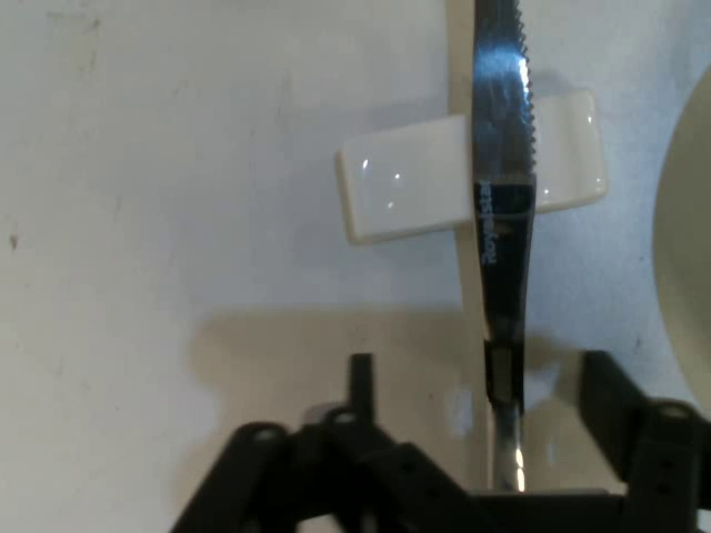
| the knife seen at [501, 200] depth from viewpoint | 19.3 cm |
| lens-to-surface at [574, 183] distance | 19.3 cm |
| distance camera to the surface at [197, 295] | 22.3 cm |
